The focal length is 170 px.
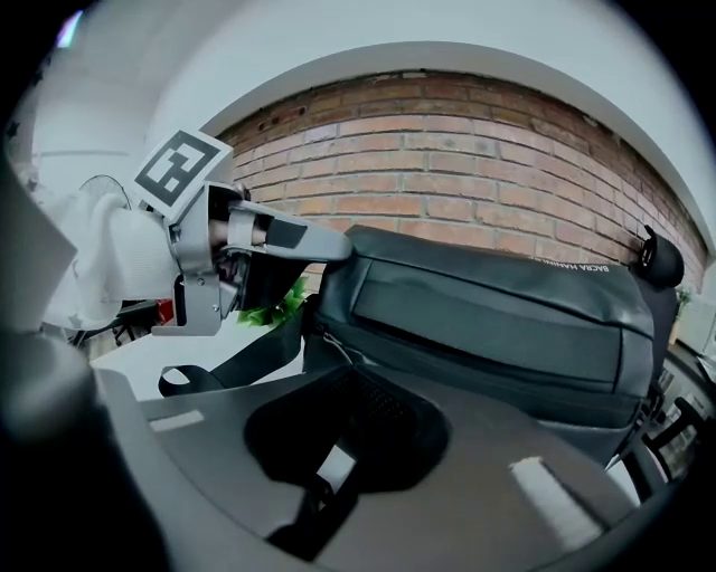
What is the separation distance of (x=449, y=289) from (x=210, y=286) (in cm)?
16.8

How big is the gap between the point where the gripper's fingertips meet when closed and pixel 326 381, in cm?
2.5

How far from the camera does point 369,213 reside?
0.42 metres

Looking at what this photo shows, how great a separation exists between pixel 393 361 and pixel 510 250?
1.438ft

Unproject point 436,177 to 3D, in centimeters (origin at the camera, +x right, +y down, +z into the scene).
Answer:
(19.3, -25.7, 34.6)

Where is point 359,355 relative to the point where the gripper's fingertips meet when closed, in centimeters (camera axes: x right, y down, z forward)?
(0.9, 0.4, 2.0)

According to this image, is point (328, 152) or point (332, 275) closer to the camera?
point (332, 275)

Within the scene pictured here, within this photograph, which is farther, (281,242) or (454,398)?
(281,242)

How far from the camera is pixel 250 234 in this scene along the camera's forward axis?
0.345 ft

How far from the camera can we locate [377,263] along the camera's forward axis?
0.14m

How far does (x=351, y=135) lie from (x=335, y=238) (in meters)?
0.44

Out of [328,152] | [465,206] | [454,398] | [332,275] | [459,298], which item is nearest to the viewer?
[454,398]

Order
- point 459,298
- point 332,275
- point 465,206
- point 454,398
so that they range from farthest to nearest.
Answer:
point 465,206, point 332,275, point 459,298, point 454,398

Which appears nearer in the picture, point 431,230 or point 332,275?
point 332,275

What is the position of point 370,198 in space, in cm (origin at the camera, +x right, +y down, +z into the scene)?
(3.6, -22.1, 41.0)

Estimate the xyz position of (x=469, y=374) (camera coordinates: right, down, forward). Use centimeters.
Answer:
(6.5, 5.3, 8.0)

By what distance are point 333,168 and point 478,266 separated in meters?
0.47

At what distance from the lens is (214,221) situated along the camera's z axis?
9.5 cm

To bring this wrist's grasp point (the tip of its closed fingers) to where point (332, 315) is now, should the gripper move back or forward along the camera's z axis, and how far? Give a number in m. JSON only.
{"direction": "forward", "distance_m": 0.030}

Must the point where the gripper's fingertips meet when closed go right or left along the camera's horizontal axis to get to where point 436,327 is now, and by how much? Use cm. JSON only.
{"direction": "right", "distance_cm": 5.6}

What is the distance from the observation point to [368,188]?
40.5 centimetres

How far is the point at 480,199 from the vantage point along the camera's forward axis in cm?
32.6

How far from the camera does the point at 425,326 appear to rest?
0.324 feet

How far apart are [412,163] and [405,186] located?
0.06m

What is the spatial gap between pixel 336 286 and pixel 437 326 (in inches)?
3.47

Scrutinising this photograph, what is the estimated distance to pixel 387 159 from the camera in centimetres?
37.1

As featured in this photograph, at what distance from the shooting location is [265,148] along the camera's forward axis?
46.8 cm
